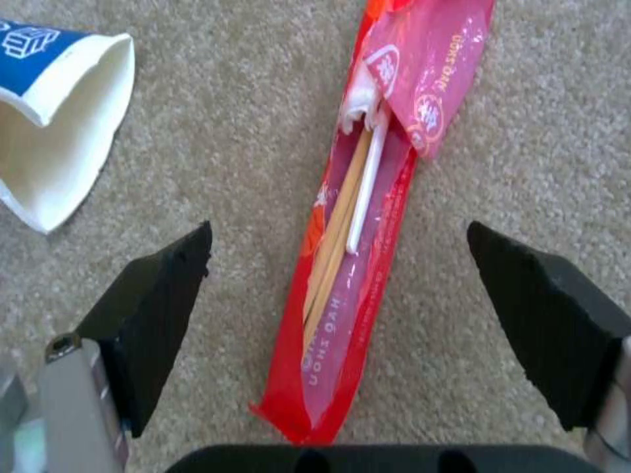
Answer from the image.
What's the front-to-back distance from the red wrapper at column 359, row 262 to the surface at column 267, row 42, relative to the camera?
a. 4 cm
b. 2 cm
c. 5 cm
c
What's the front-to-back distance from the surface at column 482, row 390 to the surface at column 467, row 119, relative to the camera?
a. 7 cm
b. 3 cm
b
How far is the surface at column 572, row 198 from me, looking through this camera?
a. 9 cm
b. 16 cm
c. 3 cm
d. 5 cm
b
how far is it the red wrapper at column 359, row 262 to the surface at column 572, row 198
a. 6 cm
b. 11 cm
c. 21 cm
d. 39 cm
b
